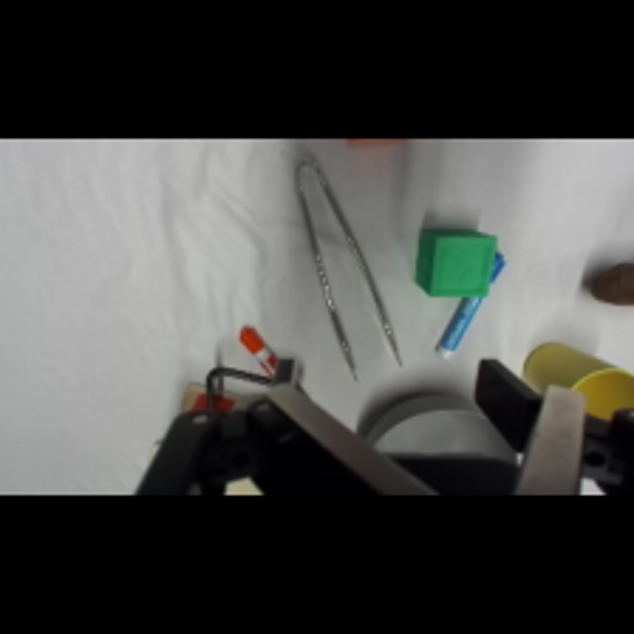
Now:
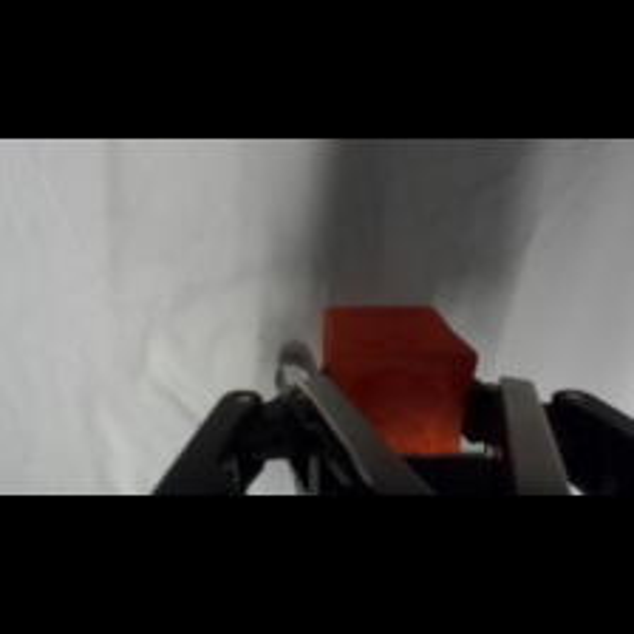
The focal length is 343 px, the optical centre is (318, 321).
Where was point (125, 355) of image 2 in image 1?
[192, 177]
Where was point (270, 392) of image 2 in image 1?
[292, 194]
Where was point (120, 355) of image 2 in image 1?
[188, 177]
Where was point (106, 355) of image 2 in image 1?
[178, 178]
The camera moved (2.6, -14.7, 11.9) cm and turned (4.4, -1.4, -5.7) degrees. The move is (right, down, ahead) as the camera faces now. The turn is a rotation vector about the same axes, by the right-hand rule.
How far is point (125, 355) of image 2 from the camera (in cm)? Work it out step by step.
Same point in image 1: (192, 177)
Lens distortion: small
Corrected for the turn = (192, 177) rotated by (-4.4, 1.4, 5.7) degrees = (218, 197)
Parallax in y = 197 - 355 = -158 px
Pixels from centre = 197 - 321 = -124 px
Depth = (focal length × move down - pixels from centre × move ahead) / parallax = (343 × (-14.7) - (-124) × 11.9) / (-158) = (-5042.1 - (-1475.6)) / (-158) = -3566.5 / (-158) = 22.6 cm
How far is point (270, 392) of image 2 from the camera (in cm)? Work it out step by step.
Same point in image 1: (292, 194)
Lens distortion: small
Corrected for the turn = (292, 194) rotated by (-4.4, 1.4, 5.7) degrees = (312, 222)
Parallax in y = 222 - 392 = -170 px
Pixels from centre = 222 - 321 = -99 px
Depth = (focal length × move down - pixels from centre × move ahead) / parallax = (343 × (-14.7) - (-99) × 11.9) / (-170) = (-5042.1 - (-1178.1)) / (-170) = -3864 / (-170) = 22.7 cm
